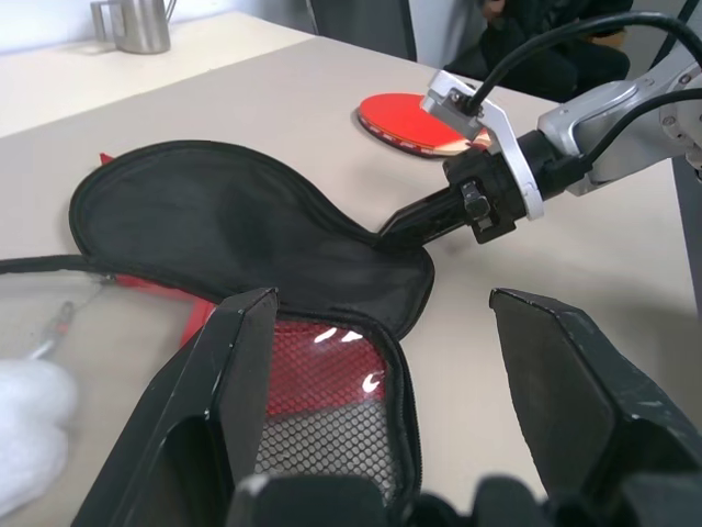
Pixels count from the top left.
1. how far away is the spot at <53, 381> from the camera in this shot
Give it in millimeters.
205 mm
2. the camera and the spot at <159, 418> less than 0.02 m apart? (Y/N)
N
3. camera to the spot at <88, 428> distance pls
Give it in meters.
0.199 m
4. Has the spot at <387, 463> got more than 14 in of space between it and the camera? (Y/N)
N
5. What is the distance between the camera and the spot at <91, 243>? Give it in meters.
0.287 m
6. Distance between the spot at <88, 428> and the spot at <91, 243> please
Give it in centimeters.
13.8 cm
